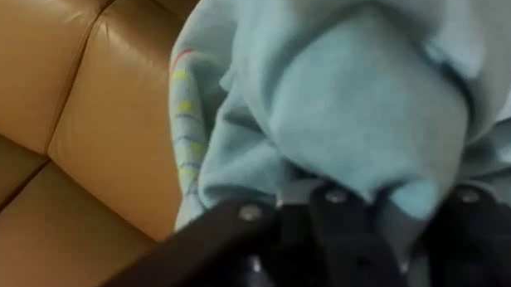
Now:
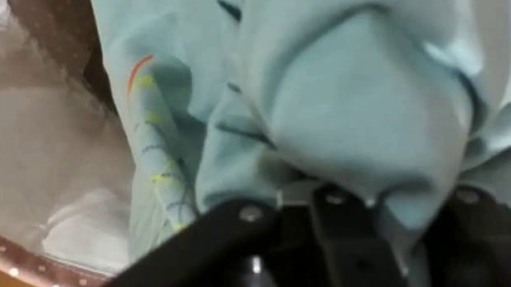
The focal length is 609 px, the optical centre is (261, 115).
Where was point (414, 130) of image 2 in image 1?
moved
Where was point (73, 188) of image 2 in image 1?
hidden
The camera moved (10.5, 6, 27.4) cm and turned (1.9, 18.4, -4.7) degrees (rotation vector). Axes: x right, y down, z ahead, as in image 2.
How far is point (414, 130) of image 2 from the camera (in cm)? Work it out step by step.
Same point in image 1: it moved, so can't triangulate
Depth by eye ≈ 12.3 cm
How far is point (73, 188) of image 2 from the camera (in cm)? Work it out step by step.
Same point in image 1: hidden, so can't triangulate
Depth by eye ≈ 42.3 cm
